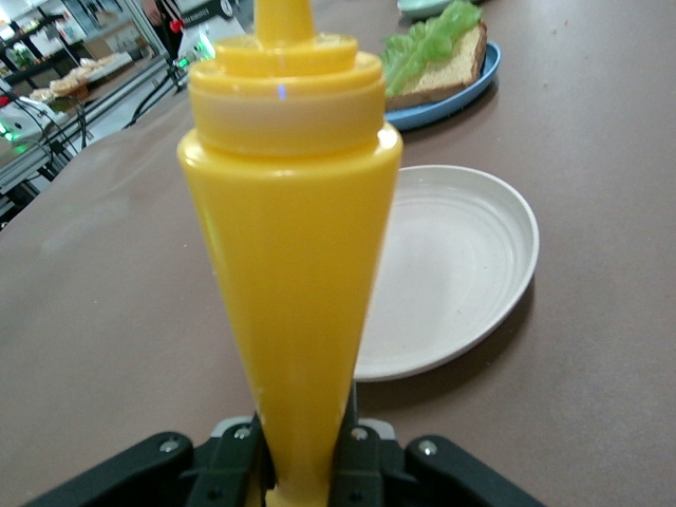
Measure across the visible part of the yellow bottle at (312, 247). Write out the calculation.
Real span ≈ 3.3 cm
Edge pixels: (215, 272), (385, 229)
Span in the image = sqrt((385 - 215)^2 + (272 - 229)^2) = 175 px
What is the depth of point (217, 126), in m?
0.064
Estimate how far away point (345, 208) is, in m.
0.069
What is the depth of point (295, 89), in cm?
6.2
